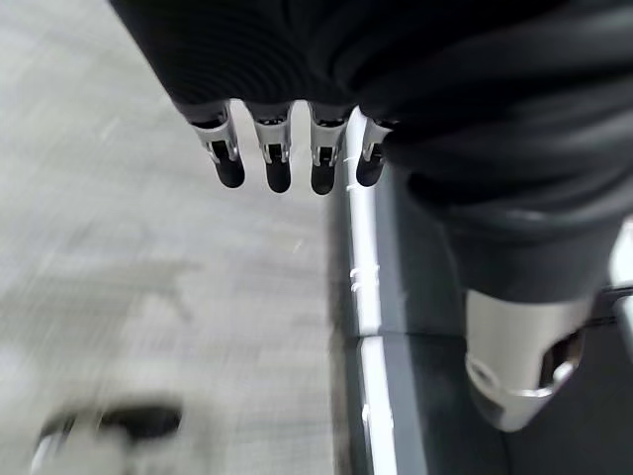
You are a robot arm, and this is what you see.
Can you tell if the spot at pixel x=270, y=319 is closer to the camera than the spot at pixel x=109, y=347? Write 1 for yes and 0 for no.
0
Can you tell if the spot at pixel x=349, y=360 is closer to the camera than the spot at pixel x=359, y=308? Write 1 for yes and 0 for no.
0
Can you tell if the spot at pixel x=541, y=25 is closer to the camera than the spot at pixel x=89, y=220? Write 1 for yes and 0 for no.
1
What distance separates the spot at pixel x=367, y=458 from the camera? Report lengths in millimetres.
539 mm.
Distance between the spot at pixel x=359, y=308 and the spot at pixel x=270, y=319 please
Report lengths in millimetres.
190 mm.
Distance between the spot at pixel x=367, y=458 and the spot at pixel x=349, y=360 please
Report lengths in millimetres.
203 mm.
Not the pixel distance, the real one: how far is the spot at pixel x=109, y=347 from the spot at pixel x=541, y=25? Report lengths in millimetres.
643 mm.
